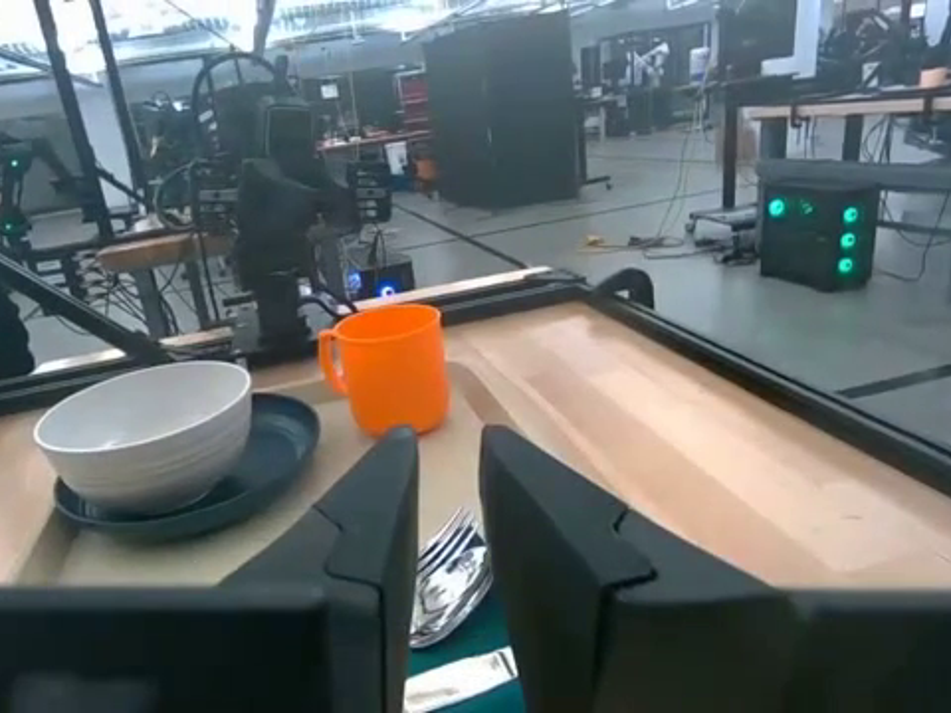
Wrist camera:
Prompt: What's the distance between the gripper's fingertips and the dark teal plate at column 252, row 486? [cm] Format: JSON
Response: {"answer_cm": 36.9}

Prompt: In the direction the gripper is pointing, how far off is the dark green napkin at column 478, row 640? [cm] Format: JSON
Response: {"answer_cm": 13.8}

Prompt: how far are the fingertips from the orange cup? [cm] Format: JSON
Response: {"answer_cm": 38.3}

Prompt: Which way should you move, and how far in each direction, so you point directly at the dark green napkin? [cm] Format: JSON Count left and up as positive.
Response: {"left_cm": -2.9, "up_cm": -17.8}

